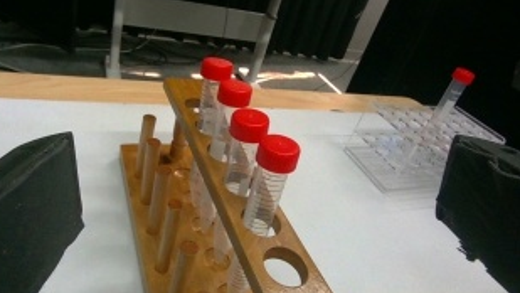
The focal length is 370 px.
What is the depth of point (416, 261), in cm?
32.9
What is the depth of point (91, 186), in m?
0.308
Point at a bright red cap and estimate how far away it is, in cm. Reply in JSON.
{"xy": [217, 68], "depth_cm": 24.3}
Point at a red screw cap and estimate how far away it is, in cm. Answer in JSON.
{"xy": [234, 90], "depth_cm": 22.2}
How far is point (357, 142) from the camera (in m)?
0.489
